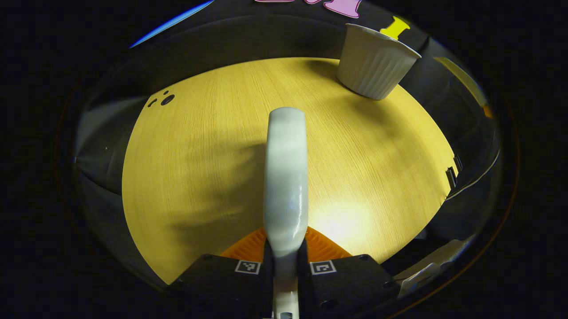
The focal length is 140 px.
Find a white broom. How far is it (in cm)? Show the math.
Pixel: (286, 168)
Opposite edges: (263, 213), (308, 213)
Apparent size = 308 − 263 = 45 px
Actual size ≈ 3.4 cm
Depth = focal length × actual size / apparent size = 140 × 3.4 / 45 = 10.6 cm
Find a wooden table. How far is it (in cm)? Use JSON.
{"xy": [199, 155], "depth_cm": 21.4}
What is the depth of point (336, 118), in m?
0.262
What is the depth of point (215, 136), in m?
0.231
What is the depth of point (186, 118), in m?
0.243
